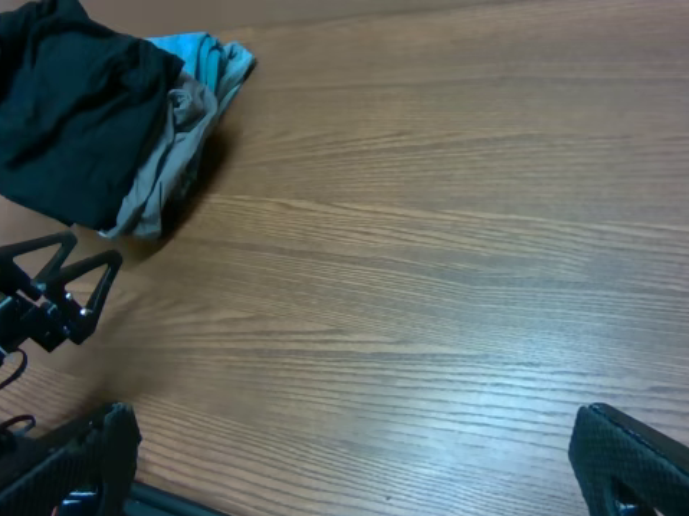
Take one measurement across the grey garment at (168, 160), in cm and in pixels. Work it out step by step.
Physical span ≈ 22.5 cm
Edge pixels: (132, 234), (205, 87)
Apparent span = sqrt((205 - 132)^2 + (234 - 87)^2) = 164 px
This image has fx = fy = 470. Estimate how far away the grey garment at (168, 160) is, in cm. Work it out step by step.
Distance from the camera = focal length * physical span / apparent span = 470 * 22.5 / 164 = 64.5 cm
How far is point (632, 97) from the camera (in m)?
0.554
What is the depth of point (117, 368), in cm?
58.0
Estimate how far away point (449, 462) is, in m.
0.424
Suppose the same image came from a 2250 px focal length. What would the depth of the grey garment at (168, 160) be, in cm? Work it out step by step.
Distance from the camera = focal length * physical span / apparent span = 2250 * 22.5 / 164 = 308.7 cm
